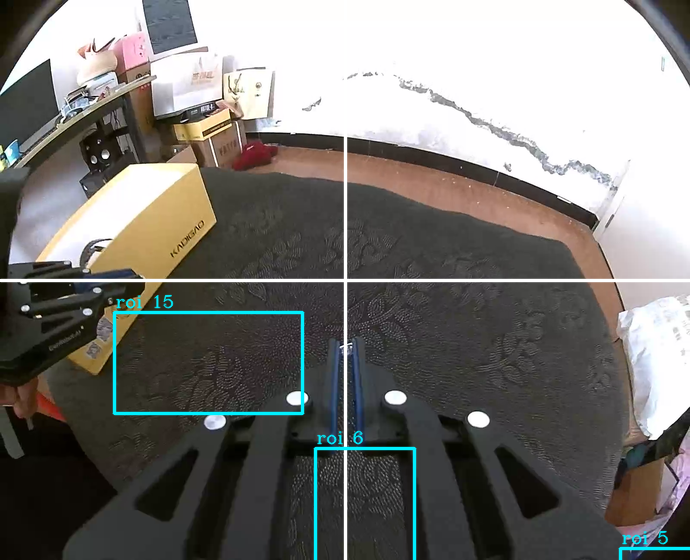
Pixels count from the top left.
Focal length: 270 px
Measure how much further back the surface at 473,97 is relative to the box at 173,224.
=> The surface at 473,97 is farther by 0.718 metres.
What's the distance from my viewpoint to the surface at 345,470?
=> Roughly 0.184 metres from the viewpoint.
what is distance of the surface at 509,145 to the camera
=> Roughly 1.124 metres.
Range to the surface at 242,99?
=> About 1.222 metres.
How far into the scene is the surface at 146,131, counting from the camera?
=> The surface at 146,131 sits about 0.940 metres away.
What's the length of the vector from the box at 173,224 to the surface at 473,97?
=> 1.454 metres or so.
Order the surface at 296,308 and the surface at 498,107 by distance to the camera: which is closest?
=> It's the surface at 296,308.
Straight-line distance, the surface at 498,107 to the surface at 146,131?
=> 1.881 metres
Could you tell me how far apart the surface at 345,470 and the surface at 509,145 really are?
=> Straight line: 1.604 metres.
